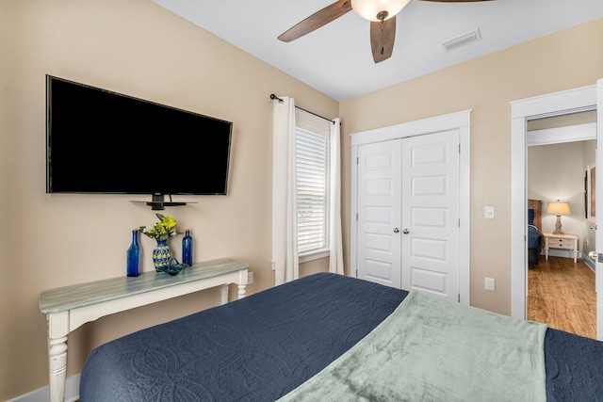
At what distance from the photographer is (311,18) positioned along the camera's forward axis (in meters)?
1.66

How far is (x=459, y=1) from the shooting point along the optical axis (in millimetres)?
1496

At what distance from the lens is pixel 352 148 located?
12.1ft

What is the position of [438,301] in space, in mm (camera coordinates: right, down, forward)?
(776, 570, 1525)

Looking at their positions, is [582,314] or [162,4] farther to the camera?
[582,314]

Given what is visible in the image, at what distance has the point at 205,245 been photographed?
2.34 meters

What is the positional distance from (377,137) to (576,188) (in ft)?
18.4

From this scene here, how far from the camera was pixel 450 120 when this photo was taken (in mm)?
2875

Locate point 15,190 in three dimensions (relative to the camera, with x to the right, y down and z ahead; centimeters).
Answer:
(-161, -6, 152)

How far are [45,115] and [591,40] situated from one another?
400cm

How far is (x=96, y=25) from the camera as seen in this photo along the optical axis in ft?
5.85

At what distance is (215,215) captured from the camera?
2.42 metres

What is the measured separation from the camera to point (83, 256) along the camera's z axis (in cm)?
174

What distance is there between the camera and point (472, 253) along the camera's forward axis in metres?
2.75

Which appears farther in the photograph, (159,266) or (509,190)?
(509,190)

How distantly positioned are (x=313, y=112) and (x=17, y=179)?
2.75 m

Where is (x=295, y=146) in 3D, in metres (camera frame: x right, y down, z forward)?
(-0.07, -0.60, 2.96)

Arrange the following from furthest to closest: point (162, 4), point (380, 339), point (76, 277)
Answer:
point (162, 4)
point (76, 277)
point (380, 339)

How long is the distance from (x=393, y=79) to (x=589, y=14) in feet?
5.20

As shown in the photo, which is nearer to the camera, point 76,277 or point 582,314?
point 76,277

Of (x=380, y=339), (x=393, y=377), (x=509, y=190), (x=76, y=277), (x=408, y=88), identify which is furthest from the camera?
(x=408, y=88)

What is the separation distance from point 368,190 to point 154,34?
2.73 meters

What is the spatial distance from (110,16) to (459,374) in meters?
2.76
